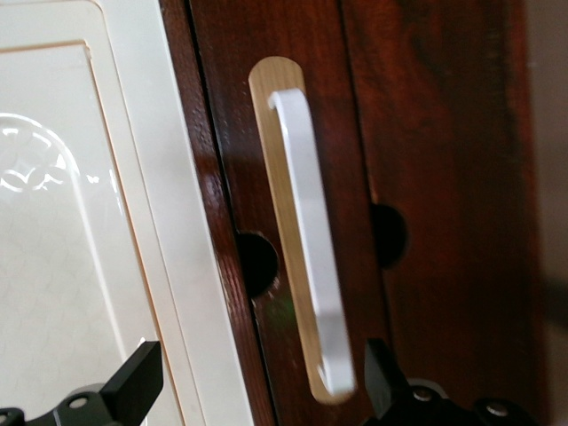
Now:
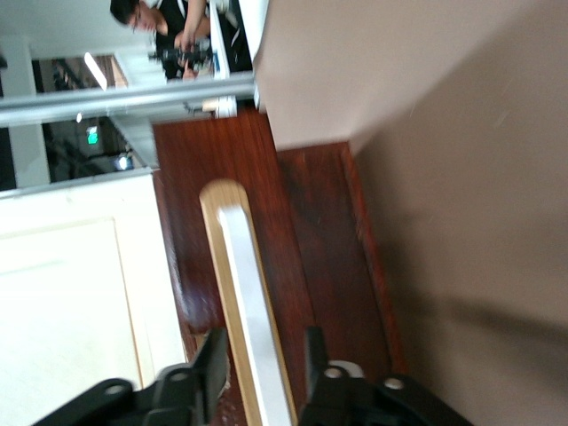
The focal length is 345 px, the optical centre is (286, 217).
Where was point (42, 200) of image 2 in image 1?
out of view
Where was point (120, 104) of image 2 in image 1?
out of view
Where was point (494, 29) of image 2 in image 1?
out of view
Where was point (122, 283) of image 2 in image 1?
[113, 167]
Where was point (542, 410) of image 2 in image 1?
out of view
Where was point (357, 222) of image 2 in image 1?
[510, 78]
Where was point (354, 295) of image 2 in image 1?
[488, 201]
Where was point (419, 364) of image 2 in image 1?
out of view
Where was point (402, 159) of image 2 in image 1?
out of view
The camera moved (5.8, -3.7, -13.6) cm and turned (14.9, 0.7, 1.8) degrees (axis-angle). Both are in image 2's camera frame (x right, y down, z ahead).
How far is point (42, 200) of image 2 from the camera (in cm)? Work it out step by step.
Match in image 1: out of view, so can't triangulate
Depth ≈ 31.0 cm
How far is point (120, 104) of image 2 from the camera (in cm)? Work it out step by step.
Match in image 1: out of view, so can't triangulate
Depth ≈ 75.3 cm
